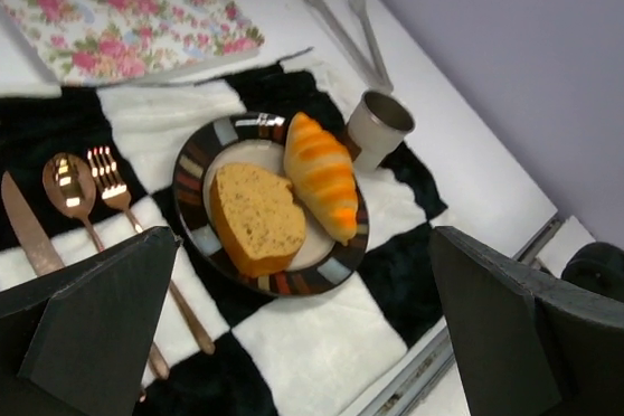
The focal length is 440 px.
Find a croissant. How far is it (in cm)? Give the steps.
Location: (318, 163)
Edges: (288, 131), (356, 214)
Apparent size = √((356 - 288)² + (214 - 131)²) = 107 px
Real size ≈ 12.1 cm
Distance from the camera = focal length × real size / apparent size = 440 × 12.1 / 107 = 49.8 cm
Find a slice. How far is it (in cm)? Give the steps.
Location: (258, 219)
Edges: (235, 163), (280, 270)
Apparent size = √((280 - 235)² + (270 - 163)²) = 116 px
Real size ≈ 11.9 cm
Distance from the camera = focal length × real size / apparent size = 440 × 11.9 / 116 = 45.1 cm
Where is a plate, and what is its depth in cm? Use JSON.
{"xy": [251, 136], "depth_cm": 50.1}
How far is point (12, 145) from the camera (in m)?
0.375
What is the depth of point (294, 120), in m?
0.509
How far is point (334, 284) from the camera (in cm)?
44.0
